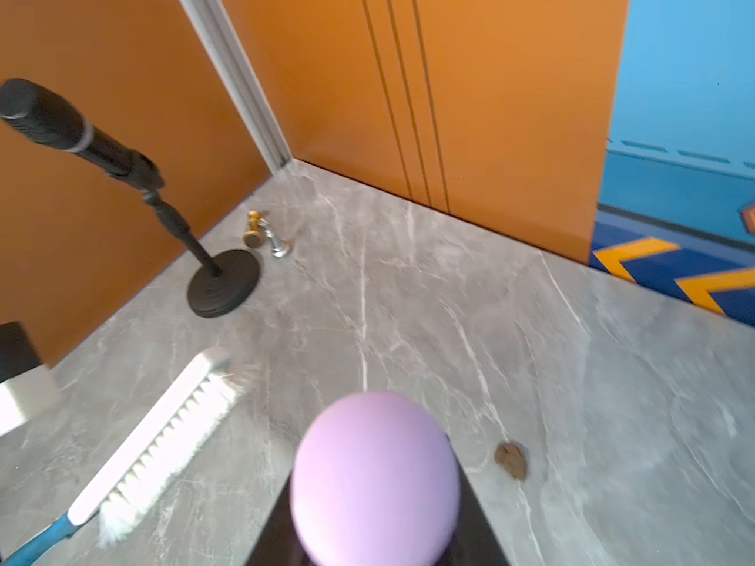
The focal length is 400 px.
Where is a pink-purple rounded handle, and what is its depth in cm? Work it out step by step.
Position in the image: (385, 435)
Edges: (291, 495), (459, 495)
Apparent span = 459 − 291 = 168 px
Physical span ≈ 2.7 cm
Depth = focal length × physical span ÷ apparent span = 400 × 2.7 ÷ 168 = 6.4 cm
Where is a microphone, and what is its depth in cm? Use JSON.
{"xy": [36, 112], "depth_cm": 33.0}
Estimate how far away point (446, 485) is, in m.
0.063
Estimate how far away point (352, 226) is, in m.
0.623
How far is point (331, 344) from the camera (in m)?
0.492
